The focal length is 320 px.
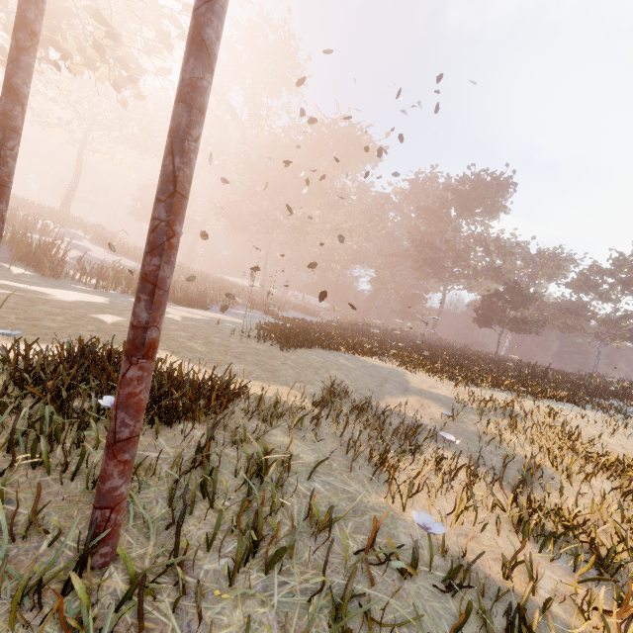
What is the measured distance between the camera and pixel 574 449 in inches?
264

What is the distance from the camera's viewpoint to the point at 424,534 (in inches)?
117

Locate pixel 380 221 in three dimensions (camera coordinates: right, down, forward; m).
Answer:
(11.36, -16.99, 56.34)

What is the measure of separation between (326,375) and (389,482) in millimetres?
5144

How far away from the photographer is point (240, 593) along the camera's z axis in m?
1.72

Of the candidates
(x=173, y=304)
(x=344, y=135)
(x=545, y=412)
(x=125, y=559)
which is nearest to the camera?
(x=125, y=559)

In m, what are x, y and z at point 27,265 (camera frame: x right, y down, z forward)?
(-12.75, -2.24, 13.95)

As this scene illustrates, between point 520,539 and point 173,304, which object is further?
point 173,304

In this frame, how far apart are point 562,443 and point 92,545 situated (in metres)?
8.57

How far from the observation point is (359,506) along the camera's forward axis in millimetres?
2996

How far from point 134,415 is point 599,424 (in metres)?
12.0

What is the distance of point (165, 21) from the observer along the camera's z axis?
3603cm

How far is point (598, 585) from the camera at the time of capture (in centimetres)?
303

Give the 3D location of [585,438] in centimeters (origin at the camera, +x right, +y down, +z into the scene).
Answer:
(657, 299, 775)

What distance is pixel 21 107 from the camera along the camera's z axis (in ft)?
8.46

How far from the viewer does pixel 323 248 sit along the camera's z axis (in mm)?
74875

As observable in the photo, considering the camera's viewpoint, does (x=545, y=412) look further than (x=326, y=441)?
Yes

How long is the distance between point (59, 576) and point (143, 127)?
43.4 meters

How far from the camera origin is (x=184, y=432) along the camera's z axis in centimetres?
309

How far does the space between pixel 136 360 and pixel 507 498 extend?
5.23 meters

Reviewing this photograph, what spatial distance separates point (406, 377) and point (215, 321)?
7816mm

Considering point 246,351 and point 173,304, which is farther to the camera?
point 173,304

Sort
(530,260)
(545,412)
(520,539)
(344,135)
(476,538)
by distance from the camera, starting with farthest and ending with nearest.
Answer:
(344,135) → (530,260) → (545,412) → (520,539) → (476,538)
